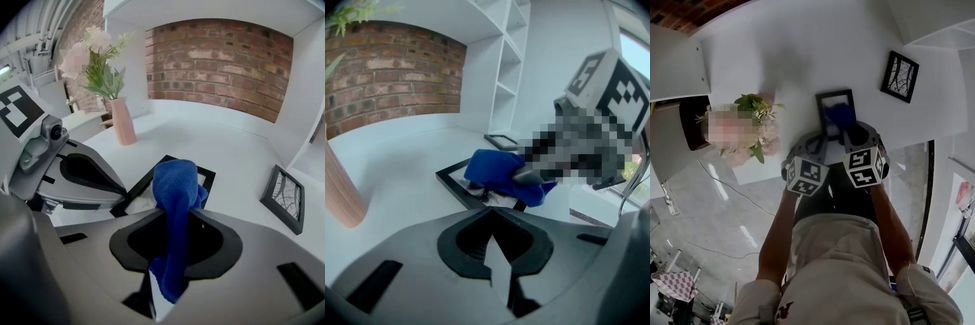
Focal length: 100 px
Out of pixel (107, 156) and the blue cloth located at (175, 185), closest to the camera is the blue cloth located at (175, 185).
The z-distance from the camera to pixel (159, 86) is 51.9 cm.
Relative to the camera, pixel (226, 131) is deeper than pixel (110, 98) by 12.3 cm.
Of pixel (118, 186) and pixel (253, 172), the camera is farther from pixel (253, 172).
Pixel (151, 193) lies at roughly 15.3 cm from the camera.
